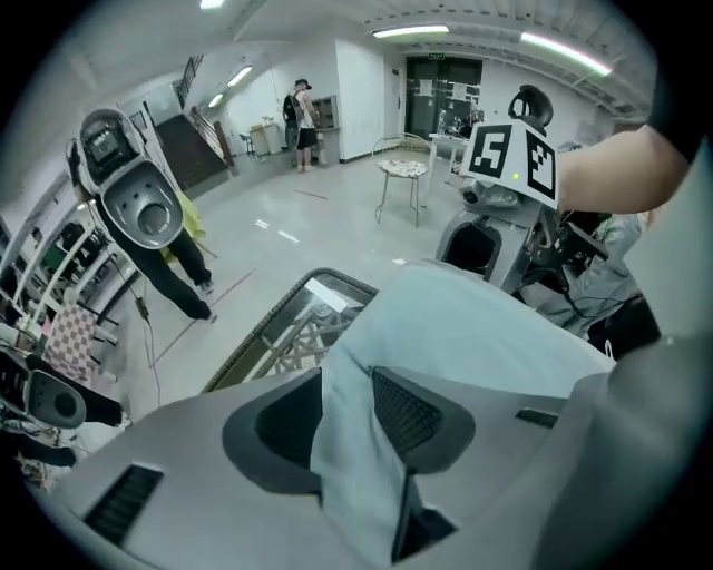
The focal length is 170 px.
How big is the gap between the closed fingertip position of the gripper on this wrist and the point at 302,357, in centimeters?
14.8

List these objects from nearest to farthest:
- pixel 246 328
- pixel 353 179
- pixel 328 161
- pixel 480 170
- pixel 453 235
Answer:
pixel 480 170, pixel 453 235, pixel 246 328, pixel 353 179, pixel 328 161

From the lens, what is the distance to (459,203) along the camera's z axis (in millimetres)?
1752

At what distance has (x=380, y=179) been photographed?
2203 millimetres

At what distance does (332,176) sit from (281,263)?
1919 millimetres

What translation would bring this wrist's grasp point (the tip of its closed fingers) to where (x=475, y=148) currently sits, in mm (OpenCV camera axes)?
(133, -212, 24)

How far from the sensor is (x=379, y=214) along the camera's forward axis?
1.62 m

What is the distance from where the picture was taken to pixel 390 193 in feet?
6.30

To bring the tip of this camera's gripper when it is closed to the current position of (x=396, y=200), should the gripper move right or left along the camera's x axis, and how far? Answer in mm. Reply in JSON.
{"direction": "right", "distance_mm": 498}

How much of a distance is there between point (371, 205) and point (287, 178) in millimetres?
1774

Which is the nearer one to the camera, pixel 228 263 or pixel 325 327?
pixel 325 327

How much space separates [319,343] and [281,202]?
88.03 inches

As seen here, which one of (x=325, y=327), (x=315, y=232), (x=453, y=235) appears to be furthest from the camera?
(x=315, y=232)

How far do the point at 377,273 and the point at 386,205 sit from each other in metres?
0.99

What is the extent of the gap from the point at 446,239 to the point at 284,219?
1.82 metres

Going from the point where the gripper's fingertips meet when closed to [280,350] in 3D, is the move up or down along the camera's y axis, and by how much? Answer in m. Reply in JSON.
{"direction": "down", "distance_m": 0.044}

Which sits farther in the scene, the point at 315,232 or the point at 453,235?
the point at 315,232

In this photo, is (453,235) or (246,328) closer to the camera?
(453,235)

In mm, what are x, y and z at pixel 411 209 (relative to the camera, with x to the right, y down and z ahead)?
(637, -816, 1658)

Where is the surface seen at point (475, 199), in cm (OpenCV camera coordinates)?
(13.9, -9.7, 15.3)

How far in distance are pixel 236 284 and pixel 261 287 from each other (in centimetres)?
24.7

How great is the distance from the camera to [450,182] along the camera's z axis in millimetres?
2156

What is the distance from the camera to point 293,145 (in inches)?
92.15

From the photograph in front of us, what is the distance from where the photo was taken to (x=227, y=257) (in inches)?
53.92

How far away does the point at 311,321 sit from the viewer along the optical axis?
0.26m

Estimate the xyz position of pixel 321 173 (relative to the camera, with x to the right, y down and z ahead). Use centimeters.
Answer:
(-52.9, -192.3, 252.2)

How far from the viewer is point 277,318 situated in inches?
10.24
